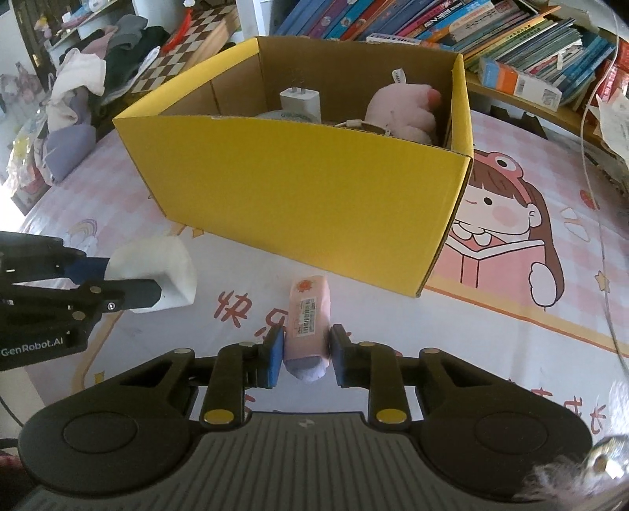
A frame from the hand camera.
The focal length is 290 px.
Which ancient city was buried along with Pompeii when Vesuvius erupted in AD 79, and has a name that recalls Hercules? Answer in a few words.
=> Herculaneum
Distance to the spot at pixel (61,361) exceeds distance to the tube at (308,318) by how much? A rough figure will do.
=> Around 4 cm
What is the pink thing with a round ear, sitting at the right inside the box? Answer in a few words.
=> A plush toy
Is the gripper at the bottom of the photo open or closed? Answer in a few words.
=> Closed on a pink object
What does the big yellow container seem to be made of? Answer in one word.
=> Cardboard
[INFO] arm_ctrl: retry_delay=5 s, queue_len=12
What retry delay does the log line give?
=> The log line gives a retry delay of 5 s.
